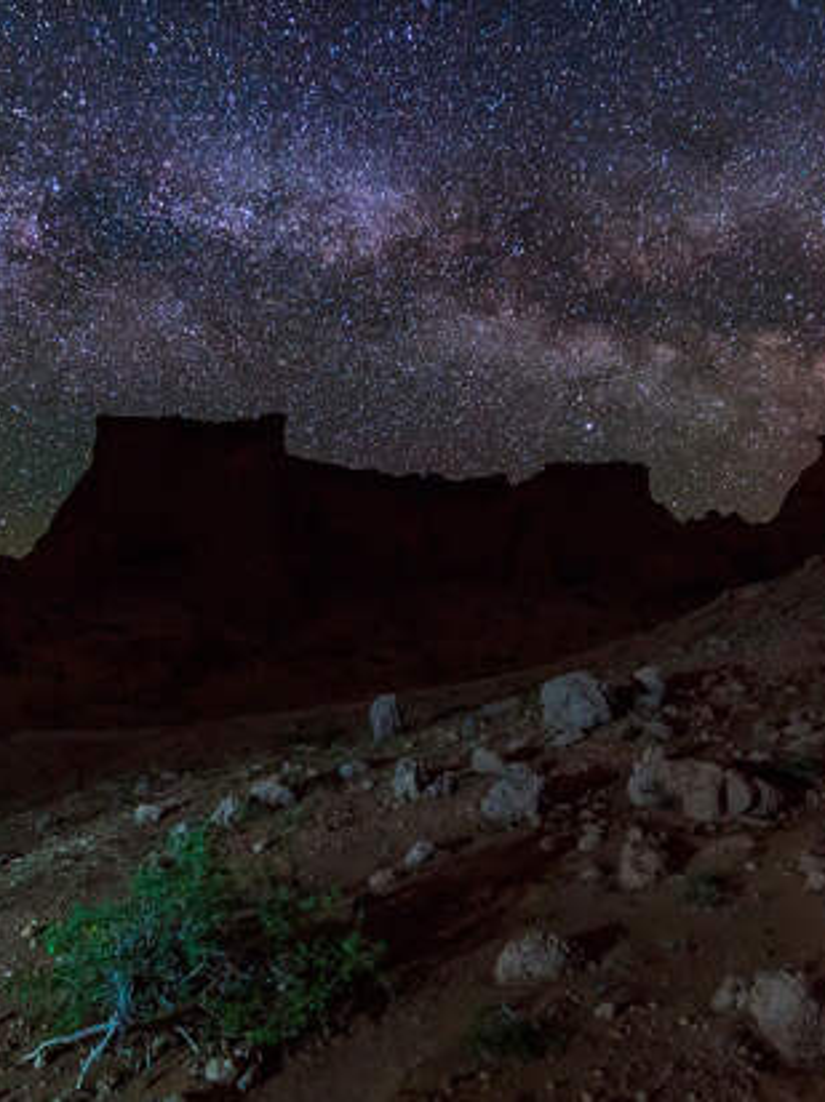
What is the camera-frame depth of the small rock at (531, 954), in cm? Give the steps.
Opposite edges: (495, 958), (568, 958)
Real size across the view ≈ 31.3 cm
Apparent size = 568 - 495 = 73 px
Focal length ≈ 760 px
Depth = focal length * real size / apparent size = 760 * 31.3 / 73 = 325.9 cm
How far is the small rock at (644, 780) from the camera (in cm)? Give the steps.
Opposite edges: (649, 744), (645, 807)
Real size across the view ≈ 37.6 cm
Apparent size = sqrt((649 - 645)^2 + (807 - 744)^2) = 63 px
Depth = focal length * real size / apparent size = 760 * 37.6 / 63 = 453.6 cm
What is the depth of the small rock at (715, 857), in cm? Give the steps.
Opposite edges: (686, 866), (754, 847)
Real size across the view ≈ 34.8 cm
Apparent size = sqrt((754 - 686)^2 + (866 - 847)^2) = 71 px
Depth = focal length * real size / apparent size = 760 * 34.8 / 71 = 372.5 cm
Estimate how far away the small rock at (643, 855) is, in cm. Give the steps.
Opposite edges: (637, 827), (637, 889)
Real size across the view ≈ 30.6 cm
Apparent size = 889 - 827 = 62 px
Depth = focal length * real size / apparent size = 760 * 30.6 / 62 = 375.1 cm
